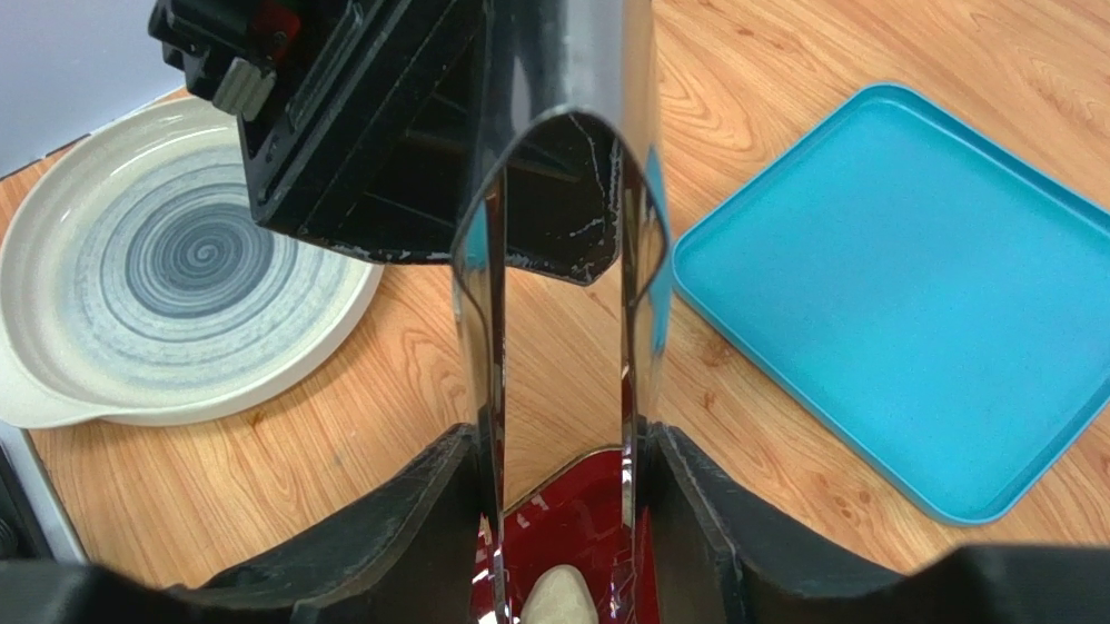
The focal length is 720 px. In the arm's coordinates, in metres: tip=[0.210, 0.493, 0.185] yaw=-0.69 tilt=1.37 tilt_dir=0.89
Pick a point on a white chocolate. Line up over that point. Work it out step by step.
White chocolate: at (558, 611)
Spot straight below the gripper: (572, 582)
Gap right in the image ≈ -0.005 m
Gap up in the image ≈ -0.011 m
Image right, in the arm's axes = (cos(yaw), sin(yaw)) = (cos(-0.69), sin(-0.69)) = (0.771, -0.637)
Image up, in the arm's axes = (-sin(yaw), cos(yaw)) = (0.637, 0.771)
Move = gap right × image right + gap up × image up = -0.005 × (0.771, -0.637) + (-0.011) × (0.637, 0.771) = (-0.011, -0.005) m
Target = tip + move = (0.210, 0.493) + (-0.011, -0.005) = (0.199, 0.488) m
Length of the move = √((-0.011)² + (-0.005)²) = 0.012 m
Lined up before the move (within 0.02 m)? 0.012 < 0.02, so yes
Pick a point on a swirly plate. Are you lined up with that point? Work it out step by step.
Swirly plate: at (168, 310)
Spot straight below the gripper: (572, 582)
Gap right in the image ≈ -0.193 m
Gap up in the image ≈ 0.127 m
Image right, in the arm's axes = (cos(yaw), sin(yaw)) = (cos(-0.69), sin(-0.69)) = (0.771, -0.637)
Image up, in the arm's axes = (-sin(yaw), cos(yaw)) = (0.637, 0.771)
Move = gap right × image right + gap up × image up = -0.193 × (0.771, -0.637) + 0.127 × (0.637, 0.771) = (-0.068, 0.221) m
Target = tip + move = (0.210, 0.493) + (-0.068, 0.221) = (0.142, 0.714) m
Length of the move = √((-0.068)² + 0.221²) = 0.231 m
Lined up (within 0.02 m)? 0.231 ≥ 0.02, so no
